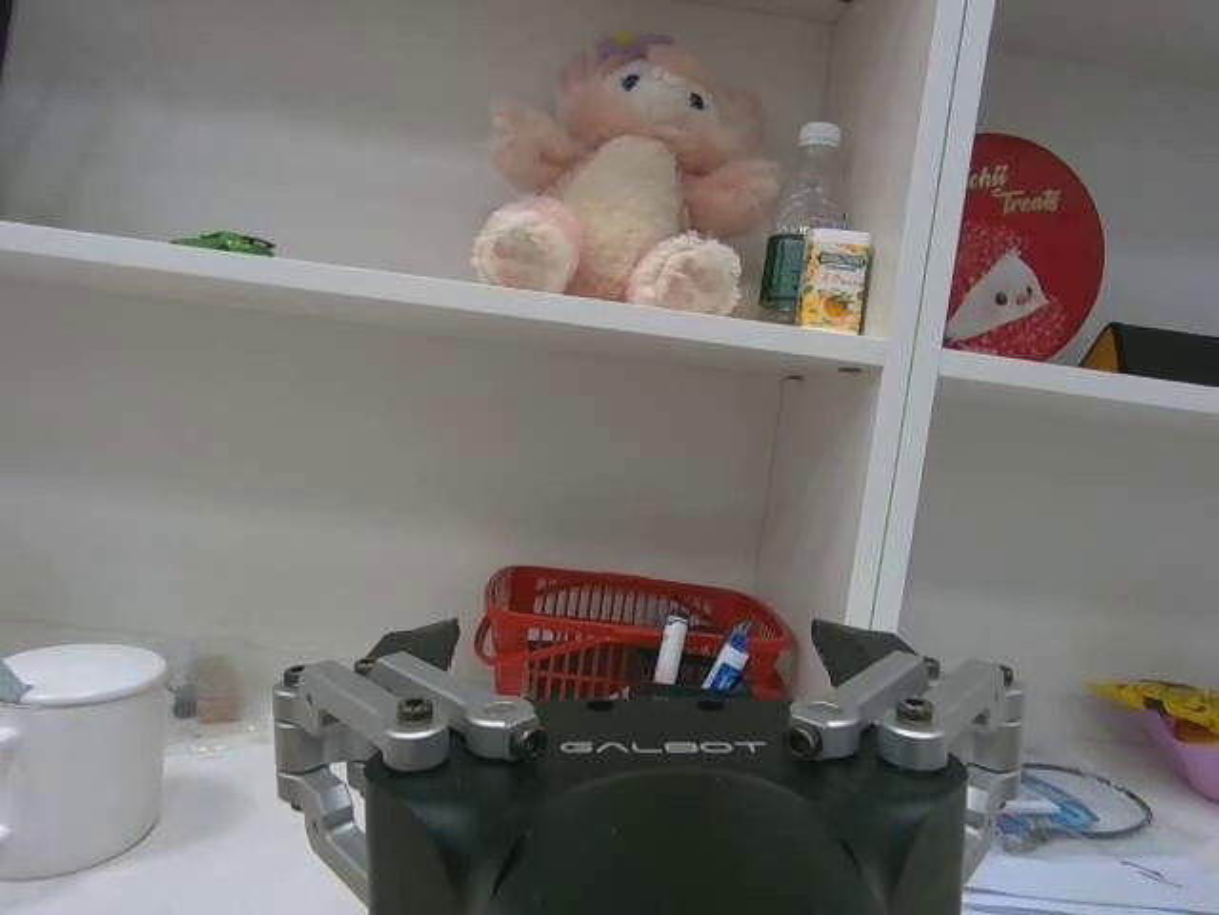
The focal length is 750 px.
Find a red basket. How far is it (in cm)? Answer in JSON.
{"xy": [568, 630], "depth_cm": 55.2}
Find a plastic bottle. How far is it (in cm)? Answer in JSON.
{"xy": [810, 204], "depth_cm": 59.0}
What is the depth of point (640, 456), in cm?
73.4
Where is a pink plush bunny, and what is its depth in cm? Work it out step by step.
Location: (644, 161)
Edge pixels: (494, 150), (777, 188)
Apparent span = sqrt((777 - 494)^2 + (188 - 150)^2) = 286 px
True span: about 23.1 cm
Depth = focal length * true span / apparent span = 750 * 23.1 / 286 = 60.6 cm
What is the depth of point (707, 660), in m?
0.538
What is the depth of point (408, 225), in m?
0.710
